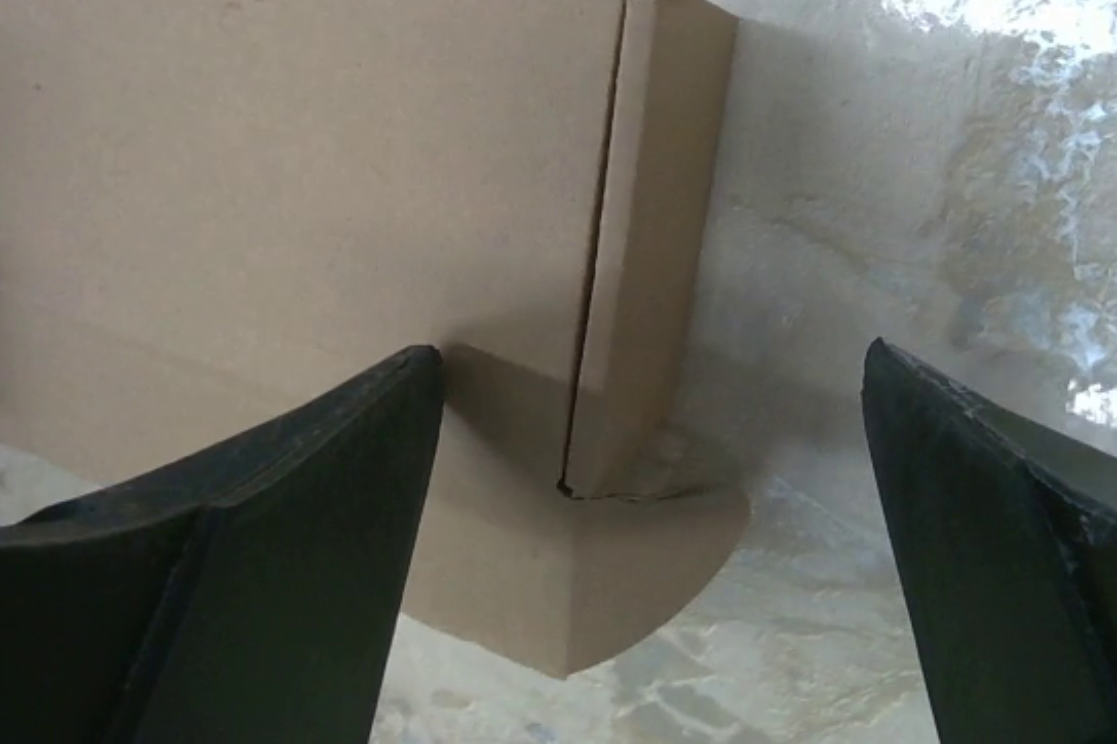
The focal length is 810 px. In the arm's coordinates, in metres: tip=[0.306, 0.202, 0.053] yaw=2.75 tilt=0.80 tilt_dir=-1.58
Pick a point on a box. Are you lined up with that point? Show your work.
Box: pixel (286, 157)
Spot straight below the gripper: (649, 360)
Gap right in the picture ≈ -0.070 m
Gap up in the picture ≈ 0.037 m
Picture right, in the arm's axes = (cos(yaw), sin(yaw)) = (cos(2.75), sin(2.75)) = (-0.924, 0.382)
Picture up, in the arm's axes = (-sin(yaw), cos(yaw)) = (-0.382, -0.924)
Move = gap right × picture right + gap up × picture up = -0.070 × (-0.924, 0.382) + 0.037 × (-0.382, -0.924) = (0.051, -0.061) m
Goal = tip + move = (0.306, 0.202) + (0.051, -0.061) = (0.357, 0.141) m
Distance to move = √(0.051² + (-0.061)²) = 0.080 m
Lined up (within 0.02 m)? 0.080 ≥ 0.02, so no
